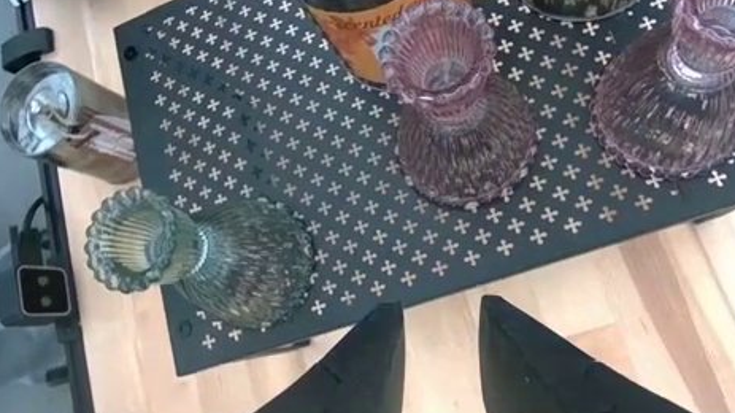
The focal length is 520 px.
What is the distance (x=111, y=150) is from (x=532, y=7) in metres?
0.330

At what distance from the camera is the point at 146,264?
18.9 centimetres

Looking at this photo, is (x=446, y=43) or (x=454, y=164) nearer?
(x=446, y=43)

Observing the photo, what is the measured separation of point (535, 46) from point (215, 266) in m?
0.184

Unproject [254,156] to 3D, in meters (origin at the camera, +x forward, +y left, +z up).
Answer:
(0.287, 0.061, 0.027)

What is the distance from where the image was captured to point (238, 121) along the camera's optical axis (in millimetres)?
294

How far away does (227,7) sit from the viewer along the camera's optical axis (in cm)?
31.1

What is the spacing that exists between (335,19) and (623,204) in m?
0.148

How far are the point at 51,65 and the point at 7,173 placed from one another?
4.939ft

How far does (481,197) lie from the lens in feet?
0.782

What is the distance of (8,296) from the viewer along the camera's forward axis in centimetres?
42.5

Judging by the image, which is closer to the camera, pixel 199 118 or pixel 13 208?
pixel 199 118

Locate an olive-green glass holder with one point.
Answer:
[203,259]

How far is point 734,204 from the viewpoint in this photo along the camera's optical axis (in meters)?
0.212

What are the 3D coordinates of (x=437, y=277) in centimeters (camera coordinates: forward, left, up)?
(24.5, -3.4, -3.4)

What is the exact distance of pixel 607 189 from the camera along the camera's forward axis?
22.9 cm

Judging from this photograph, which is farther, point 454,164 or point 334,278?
point 334,278

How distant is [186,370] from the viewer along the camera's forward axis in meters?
0.274
